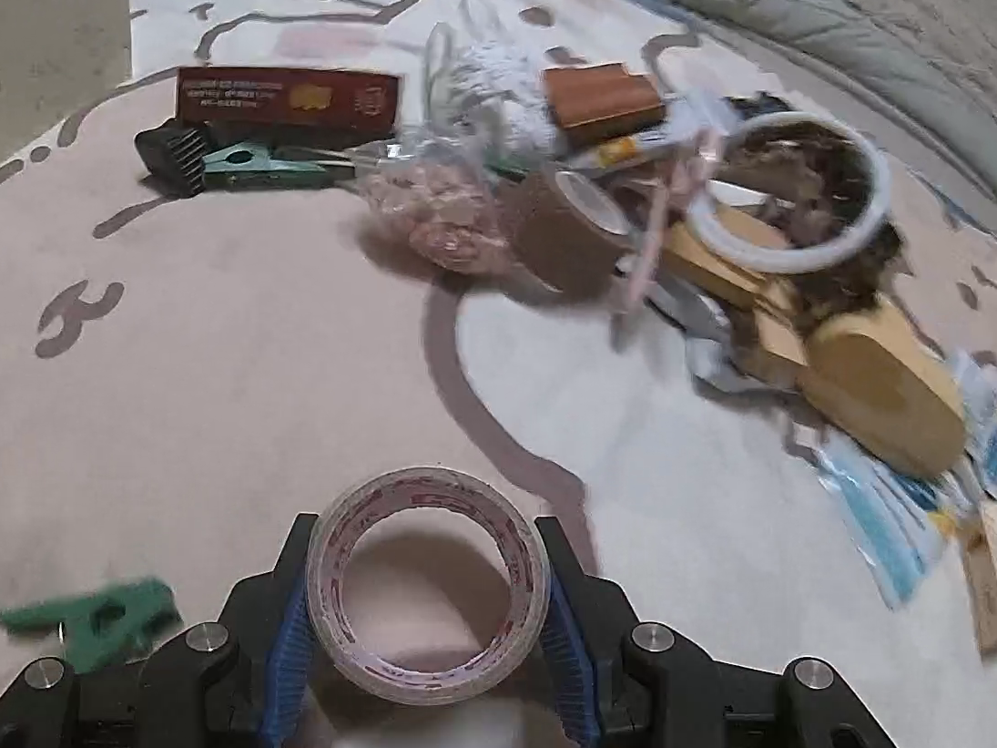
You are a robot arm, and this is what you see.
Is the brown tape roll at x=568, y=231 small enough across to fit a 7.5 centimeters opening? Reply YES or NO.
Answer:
YES
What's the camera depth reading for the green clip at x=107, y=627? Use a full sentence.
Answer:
From the viewpoint of this photo, the green clip at x=107, y=627 is 10.5 centimeters away.
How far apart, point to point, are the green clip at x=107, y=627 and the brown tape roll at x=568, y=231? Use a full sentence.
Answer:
As the crow flies, the green clip at x=107, y=627 to the brown tape roll at x=568, y=231 is 17.0 centimeters.
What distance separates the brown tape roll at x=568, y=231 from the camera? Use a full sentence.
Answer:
From the viewpoint of this photo, the brown tape roll at x=568, y=231 is 17.0 centimeters away.
